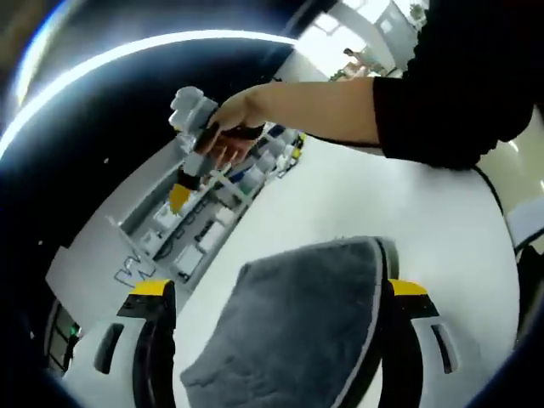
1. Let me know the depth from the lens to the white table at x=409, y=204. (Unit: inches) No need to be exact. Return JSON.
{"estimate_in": 7}
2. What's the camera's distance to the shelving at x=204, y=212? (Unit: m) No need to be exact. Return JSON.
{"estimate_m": 2.81}
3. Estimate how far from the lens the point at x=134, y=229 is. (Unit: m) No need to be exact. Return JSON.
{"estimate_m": 2.02}
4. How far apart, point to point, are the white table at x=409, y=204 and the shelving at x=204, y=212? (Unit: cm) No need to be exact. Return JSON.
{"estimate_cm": 296}
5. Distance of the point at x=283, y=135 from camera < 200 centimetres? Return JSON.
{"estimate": false}
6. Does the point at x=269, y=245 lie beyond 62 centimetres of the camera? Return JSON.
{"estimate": false}
